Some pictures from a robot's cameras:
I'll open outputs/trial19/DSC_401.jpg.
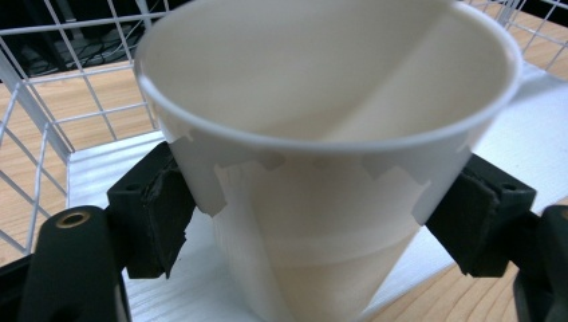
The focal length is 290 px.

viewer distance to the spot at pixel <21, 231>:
16 centimeters
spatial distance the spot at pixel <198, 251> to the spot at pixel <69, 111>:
17 centimeters
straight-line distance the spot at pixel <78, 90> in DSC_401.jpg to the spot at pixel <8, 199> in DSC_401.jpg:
11 centimeters
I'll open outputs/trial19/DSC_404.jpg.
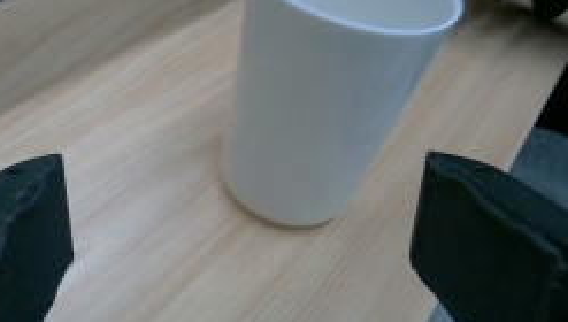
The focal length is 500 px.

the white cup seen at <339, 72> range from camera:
17 centimeters
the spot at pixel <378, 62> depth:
17 centimeters
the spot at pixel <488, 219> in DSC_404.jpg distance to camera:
9 centimeters
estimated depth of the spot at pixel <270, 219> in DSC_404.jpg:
22 centimeters
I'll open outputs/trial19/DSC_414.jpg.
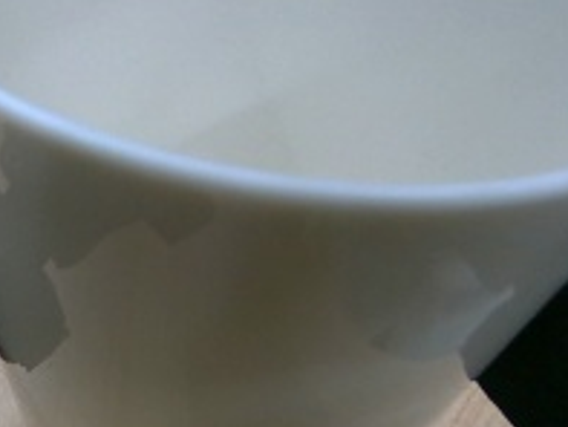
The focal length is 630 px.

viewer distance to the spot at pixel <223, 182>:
4 centimeters
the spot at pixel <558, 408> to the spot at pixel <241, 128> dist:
6 centimeters
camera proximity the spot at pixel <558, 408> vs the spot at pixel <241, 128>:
the spot at pixel <558, 408>
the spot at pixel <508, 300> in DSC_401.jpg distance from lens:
14 centimeters
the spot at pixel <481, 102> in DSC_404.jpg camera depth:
35 centimeters
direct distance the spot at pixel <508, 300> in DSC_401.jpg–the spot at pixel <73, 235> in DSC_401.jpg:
18 centimeters
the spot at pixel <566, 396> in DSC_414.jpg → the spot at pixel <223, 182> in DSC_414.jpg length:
6 centimeters
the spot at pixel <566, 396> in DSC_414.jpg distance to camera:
8 centimeters
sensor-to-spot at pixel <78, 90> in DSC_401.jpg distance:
24 centimeters
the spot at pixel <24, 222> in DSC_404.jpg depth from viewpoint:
8 centimeters
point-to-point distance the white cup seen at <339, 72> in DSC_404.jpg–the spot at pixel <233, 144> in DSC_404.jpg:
6 centimeters
